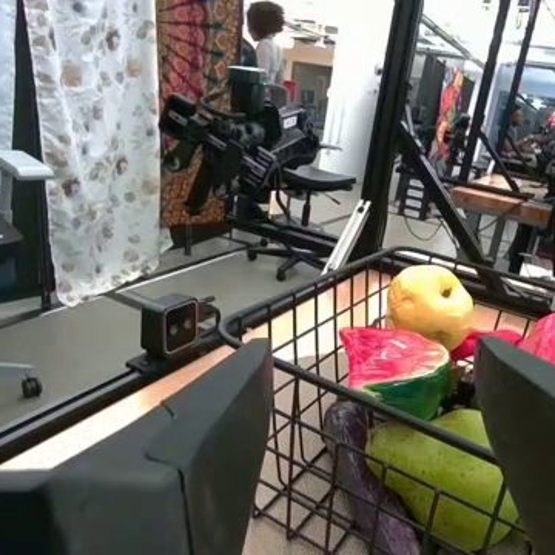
### would 300 mm of forward travel leave the gripper short of the basket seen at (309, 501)
No.

### hmm, the green pear... left of my hand or right?
Right.

### How far sideways must you move the gripper to be aligned with the basket?
24 mm to the left.

### Would you say the end effector should go up or down, in its camera view, to point directly at the basket?
Down.

### In the end effector's frame, what's the up/down move from the current aim to the green pear?
138 mm down.

### What forward advance puts the fingertips level with the green pear?
136 mm.

